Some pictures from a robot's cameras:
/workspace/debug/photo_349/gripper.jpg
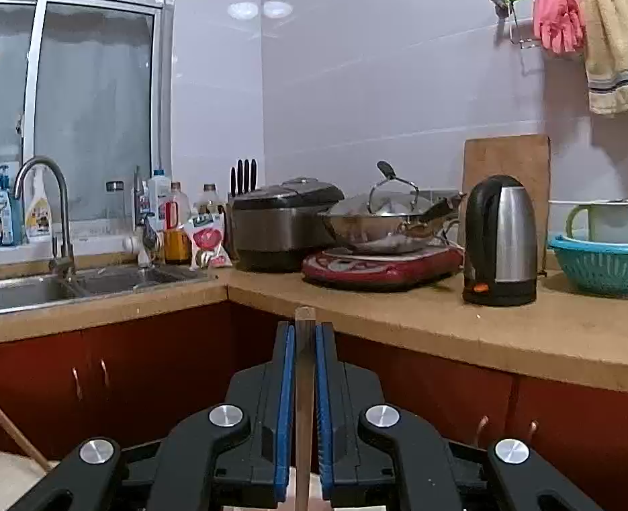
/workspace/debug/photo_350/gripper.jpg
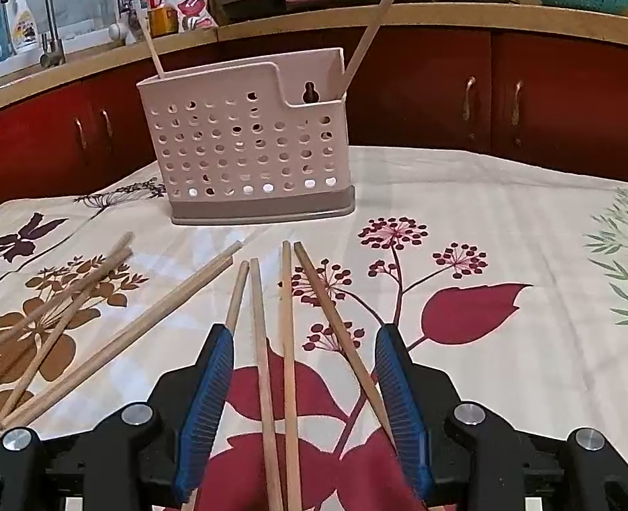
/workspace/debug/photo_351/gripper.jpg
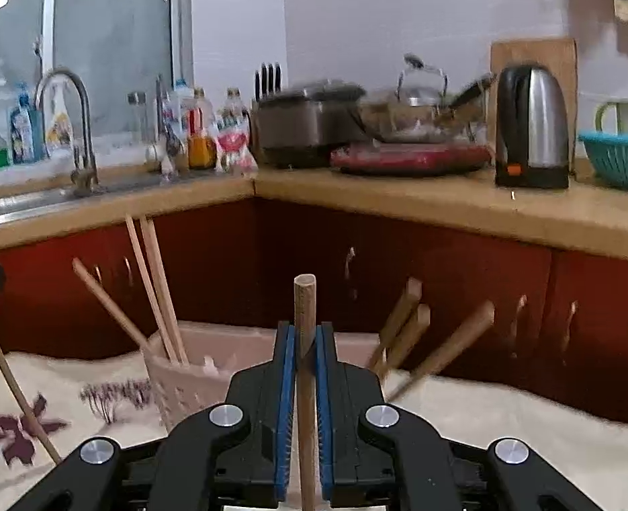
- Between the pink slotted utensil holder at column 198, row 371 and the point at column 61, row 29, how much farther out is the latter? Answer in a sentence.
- In this image, the point at column 61, row 29 is behind the pink slotted utensil holder at column 198, row 371 by roughly 896 mm.
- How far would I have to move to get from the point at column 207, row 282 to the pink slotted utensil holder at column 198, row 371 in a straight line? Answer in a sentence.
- The actual distance between the point at column 207, row 282 and the pink slotted utensil holder at column 198, row 371 is close to 722 mm.
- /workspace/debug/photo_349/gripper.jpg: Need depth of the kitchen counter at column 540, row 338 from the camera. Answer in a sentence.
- The camera sees the kitchen counter at column 540, row 338 at a depth of 525 mm.
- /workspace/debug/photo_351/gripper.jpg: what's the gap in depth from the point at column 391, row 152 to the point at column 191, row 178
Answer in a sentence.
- The distance from the camera to the point at column 191, row 178 exceeds that to the point at column 391, row 152 by 226 mm.
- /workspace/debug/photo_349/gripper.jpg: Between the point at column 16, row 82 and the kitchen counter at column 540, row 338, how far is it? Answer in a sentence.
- The direct distance between the kitchen counter at column 540, row 338 and the point at column 16, row 82 works out to 1746 mm.
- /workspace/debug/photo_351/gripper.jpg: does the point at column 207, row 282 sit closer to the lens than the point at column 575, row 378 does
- Nope
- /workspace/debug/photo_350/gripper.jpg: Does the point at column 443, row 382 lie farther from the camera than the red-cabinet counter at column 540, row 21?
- Nope
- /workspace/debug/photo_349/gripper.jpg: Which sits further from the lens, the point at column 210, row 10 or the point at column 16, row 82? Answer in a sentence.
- Looking at the point at column 16, row 82 and the point at column 210, row 10, the one further back is the point at column 210, row 10.
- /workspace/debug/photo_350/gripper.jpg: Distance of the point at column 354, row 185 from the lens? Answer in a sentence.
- From the lens, the point at column 354, row 185 is about 437 mm away.
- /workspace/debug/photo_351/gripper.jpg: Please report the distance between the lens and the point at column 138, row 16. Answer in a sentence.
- The distance from the camera to the point at column 138, row 16 comes out to 1371 mm.
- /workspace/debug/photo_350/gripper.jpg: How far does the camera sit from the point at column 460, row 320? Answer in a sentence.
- The point at column 460, row 320 appears at a camera distance of 249 mm.
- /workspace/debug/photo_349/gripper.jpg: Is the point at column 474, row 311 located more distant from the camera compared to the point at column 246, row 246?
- Nope
